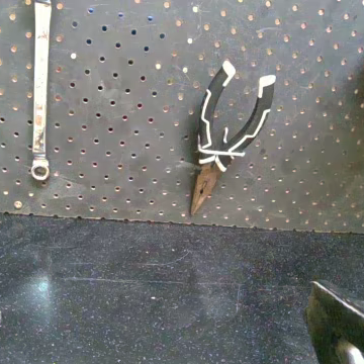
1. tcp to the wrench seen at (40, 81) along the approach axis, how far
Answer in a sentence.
The fingertips would come level with the wrench seen at (40, 81) after a forward move of 22.8cm.
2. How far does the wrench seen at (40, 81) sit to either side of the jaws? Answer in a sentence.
Taken left-right from the claw, the wrench seen at (40, 81) is located 10.4cm to the left.
